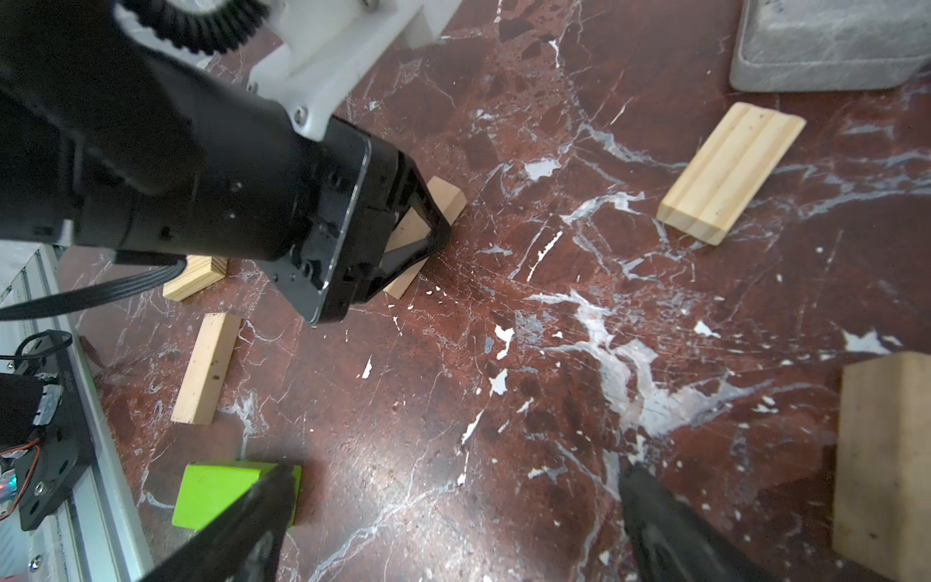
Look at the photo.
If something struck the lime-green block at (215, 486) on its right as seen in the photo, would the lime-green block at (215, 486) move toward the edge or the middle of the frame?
the edge

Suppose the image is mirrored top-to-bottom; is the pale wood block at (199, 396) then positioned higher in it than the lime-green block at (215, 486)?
no

